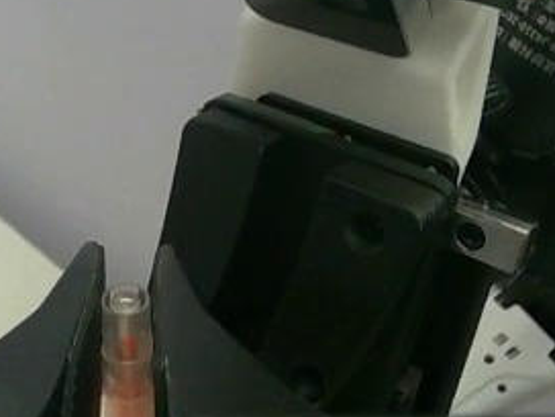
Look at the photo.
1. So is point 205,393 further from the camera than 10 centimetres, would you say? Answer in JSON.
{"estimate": false}
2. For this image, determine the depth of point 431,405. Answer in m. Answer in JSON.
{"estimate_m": 0.19}
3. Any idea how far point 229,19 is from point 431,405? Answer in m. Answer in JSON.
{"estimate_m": 0.59}
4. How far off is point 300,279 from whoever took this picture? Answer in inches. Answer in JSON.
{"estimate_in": 6}
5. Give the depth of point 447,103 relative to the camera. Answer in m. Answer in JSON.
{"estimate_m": 0.16}
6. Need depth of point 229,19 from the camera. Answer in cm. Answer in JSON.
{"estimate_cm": 74}
